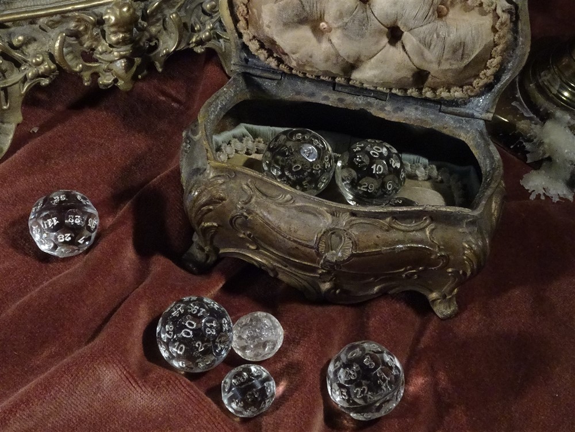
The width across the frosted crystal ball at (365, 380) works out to 32 mm.
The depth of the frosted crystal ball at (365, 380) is 361 mm.
